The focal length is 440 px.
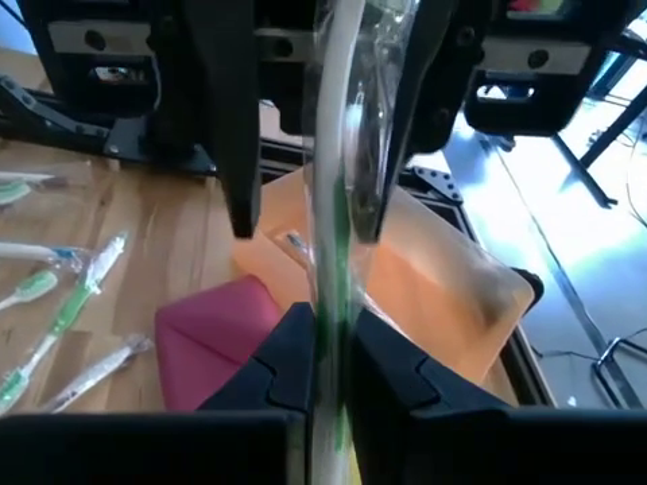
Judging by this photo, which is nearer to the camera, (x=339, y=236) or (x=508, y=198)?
(x=339, y=236)

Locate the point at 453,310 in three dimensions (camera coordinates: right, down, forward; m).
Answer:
(0.136, 0.072, 0.474)

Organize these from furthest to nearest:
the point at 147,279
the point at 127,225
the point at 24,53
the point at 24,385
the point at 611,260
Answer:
the point at 611,260, the point at 24,53, the point at 127,225, the point at 147,279, the point at 24,385

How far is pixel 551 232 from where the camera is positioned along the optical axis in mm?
2380

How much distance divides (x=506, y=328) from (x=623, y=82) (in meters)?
4.276

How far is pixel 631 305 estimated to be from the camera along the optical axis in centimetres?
212.3

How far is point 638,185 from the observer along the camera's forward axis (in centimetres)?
312.1

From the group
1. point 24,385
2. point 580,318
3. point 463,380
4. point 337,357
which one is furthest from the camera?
point 580,318

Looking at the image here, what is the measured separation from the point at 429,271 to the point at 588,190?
2.853 m

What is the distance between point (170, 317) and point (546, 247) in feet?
7.489

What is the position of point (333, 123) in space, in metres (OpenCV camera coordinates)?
(0.002, -0.024, 0.086)

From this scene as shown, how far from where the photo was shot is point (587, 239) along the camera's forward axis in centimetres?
243.1

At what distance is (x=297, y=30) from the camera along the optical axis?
0.139 m

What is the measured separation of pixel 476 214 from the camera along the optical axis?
2284 millimetres

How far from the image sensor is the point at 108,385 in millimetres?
307

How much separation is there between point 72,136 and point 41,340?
23.8 centimetres

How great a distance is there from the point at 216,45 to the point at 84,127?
0.434 metres

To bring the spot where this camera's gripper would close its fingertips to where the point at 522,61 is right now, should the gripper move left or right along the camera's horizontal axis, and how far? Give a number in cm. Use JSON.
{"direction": "right", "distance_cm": 6.4}

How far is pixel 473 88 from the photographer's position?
16.1 centimetres

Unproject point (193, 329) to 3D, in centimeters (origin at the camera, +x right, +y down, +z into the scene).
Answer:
(-10.5, 7.0, 34.3)

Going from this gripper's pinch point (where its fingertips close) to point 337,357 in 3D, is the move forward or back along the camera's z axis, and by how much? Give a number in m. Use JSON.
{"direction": "back", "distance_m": 0.020}

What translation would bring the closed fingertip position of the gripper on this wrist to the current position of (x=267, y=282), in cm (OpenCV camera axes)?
(-5.4, 1.8, 29.1)

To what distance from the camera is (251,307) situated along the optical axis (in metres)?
0.364

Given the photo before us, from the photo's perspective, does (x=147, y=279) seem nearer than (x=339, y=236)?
No

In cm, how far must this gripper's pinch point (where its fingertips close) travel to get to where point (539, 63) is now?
11.3

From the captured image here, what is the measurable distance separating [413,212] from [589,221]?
2.518 meters

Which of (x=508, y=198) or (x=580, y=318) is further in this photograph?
(x=508, y=198)
